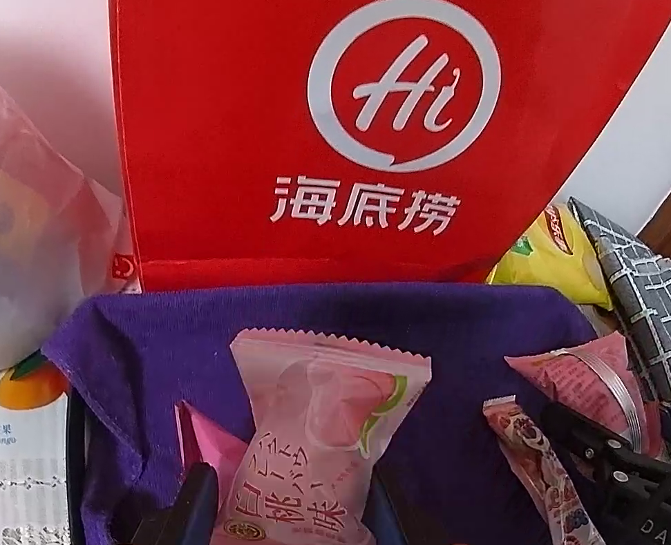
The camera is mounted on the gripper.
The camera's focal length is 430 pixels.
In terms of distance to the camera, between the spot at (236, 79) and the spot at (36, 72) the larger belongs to the spot at (36, 72).
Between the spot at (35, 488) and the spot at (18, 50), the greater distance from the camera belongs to the spot at (18, 50).
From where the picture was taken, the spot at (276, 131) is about 166 mm away.
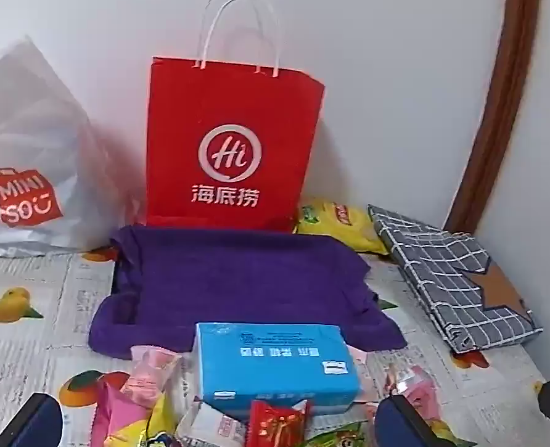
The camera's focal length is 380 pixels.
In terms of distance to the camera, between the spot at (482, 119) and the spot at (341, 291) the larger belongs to the spot at (482, 119).
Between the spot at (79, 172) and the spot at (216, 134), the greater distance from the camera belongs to the spot at (216, 134).
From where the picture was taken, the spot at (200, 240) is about 556 mm away.
